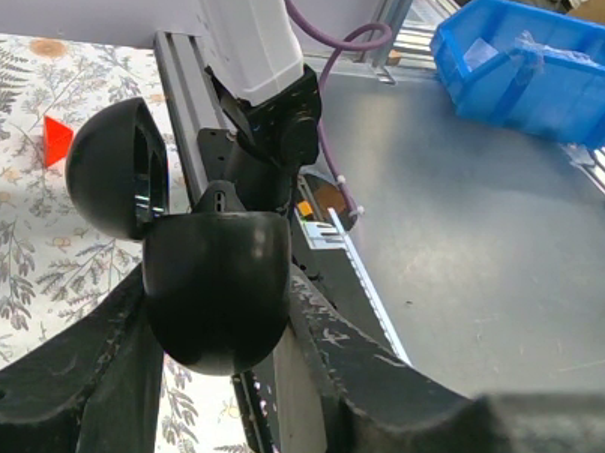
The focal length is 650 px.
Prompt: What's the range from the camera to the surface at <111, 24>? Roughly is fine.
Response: It's 30 in away.

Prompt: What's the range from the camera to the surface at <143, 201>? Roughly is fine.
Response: It's 4 in away.

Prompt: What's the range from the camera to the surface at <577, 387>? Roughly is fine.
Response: It's 22 in away.

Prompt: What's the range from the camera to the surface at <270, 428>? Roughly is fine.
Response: It's 17 in away.

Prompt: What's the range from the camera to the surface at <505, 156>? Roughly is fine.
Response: It's 32 in away.

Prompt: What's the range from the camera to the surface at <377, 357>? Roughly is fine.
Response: It's 4 in away.

